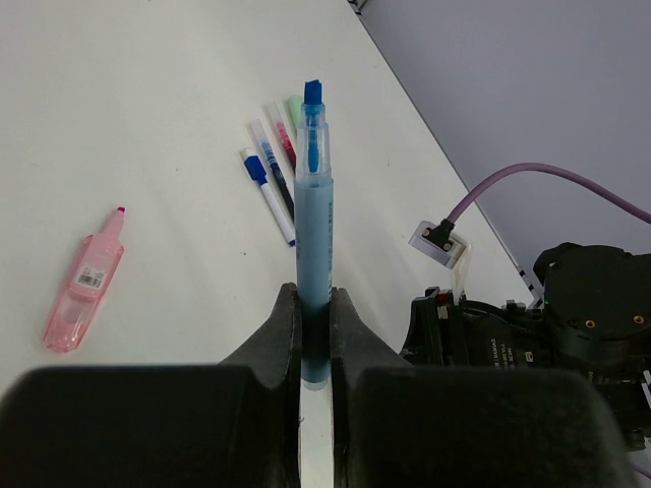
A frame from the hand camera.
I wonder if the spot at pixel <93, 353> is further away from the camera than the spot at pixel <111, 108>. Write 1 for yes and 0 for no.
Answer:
0
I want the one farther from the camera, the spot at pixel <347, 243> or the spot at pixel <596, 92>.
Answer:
the spot at pixel <596, 92>
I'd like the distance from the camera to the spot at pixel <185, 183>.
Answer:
about 36.0 cm
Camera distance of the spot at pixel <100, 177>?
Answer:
about 31.6 cm
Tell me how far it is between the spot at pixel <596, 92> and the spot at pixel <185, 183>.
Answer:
about 63.5 cm
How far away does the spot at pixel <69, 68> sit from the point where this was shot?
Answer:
about 34.1 cm
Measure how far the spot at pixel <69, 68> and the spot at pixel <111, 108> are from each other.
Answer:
about 4.6 cm
